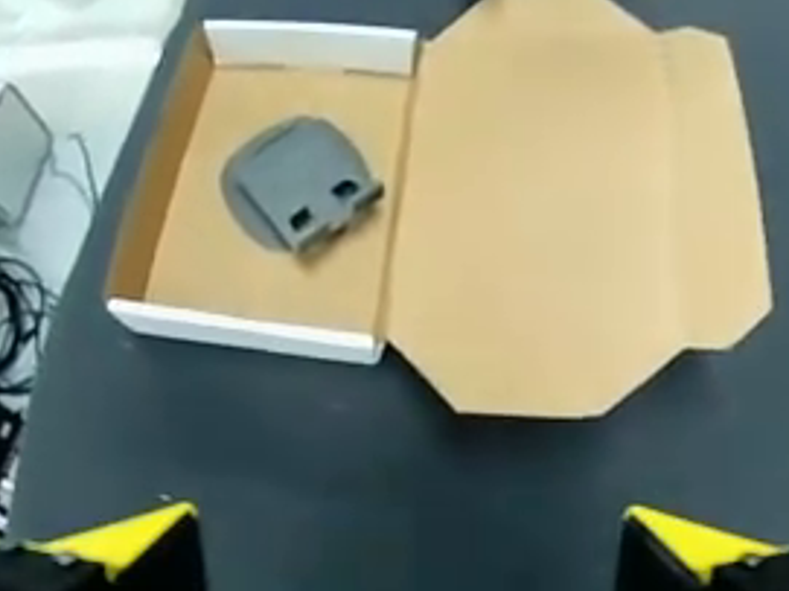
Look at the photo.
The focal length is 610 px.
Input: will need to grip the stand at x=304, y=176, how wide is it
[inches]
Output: 3.2 in
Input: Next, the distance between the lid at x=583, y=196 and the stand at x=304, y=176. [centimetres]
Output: About 15.5 cm, straight-line.
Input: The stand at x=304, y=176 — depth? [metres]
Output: About 0.342 m.
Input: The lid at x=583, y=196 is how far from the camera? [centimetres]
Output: Roughly 29.1 cm.
